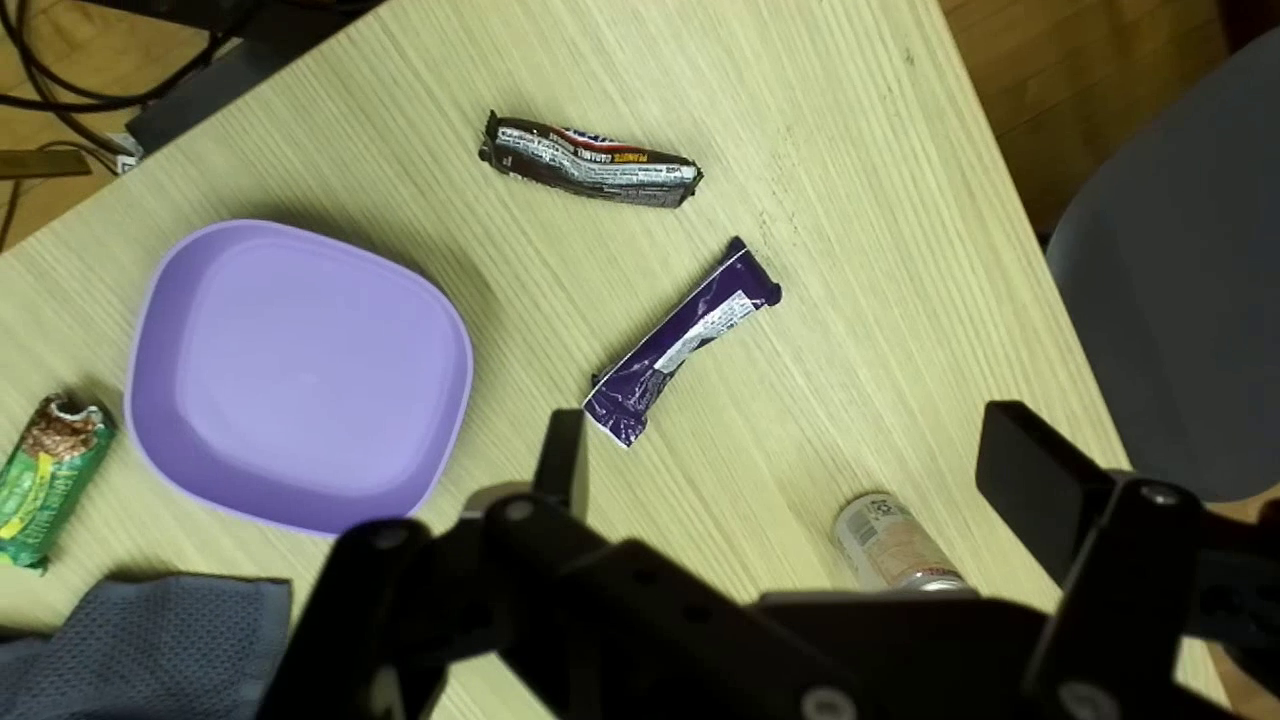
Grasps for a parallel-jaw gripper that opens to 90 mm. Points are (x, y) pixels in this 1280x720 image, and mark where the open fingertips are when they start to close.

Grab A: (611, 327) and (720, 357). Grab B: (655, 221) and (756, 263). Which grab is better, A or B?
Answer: A

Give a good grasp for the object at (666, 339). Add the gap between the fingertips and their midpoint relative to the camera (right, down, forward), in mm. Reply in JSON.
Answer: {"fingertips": [[643, 310], [700, 366]], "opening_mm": 53, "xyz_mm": [16, -8, 465]}

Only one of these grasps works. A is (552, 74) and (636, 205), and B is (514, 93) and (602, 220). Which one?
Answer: B

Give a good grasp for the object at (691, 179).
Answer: [[590, 220], [617, 117]]

